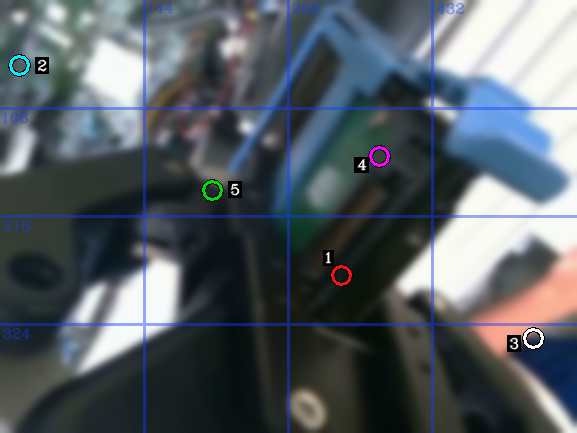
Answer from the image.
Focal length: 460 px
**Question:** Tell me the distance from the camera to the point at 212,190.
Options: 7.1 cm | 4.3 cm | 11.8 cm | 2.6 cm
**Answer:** 11.8 cm

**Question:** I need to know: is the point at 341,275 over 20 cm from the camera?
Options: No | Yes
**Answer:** No

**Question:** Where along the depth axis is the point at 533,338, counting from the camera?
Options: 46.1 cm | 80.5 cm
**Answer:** 80.5 cm

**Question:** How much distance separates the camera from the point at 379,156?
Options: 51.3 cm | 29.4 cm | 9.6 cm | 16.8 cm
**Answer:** 9.6 cm

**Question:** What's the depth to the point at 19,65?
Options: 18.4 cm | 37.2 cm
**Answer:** 37.2 cm

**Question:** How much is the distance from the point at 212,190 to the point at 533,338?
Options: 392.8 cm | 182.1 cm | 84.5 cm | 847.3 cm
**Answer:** 84.5 cm

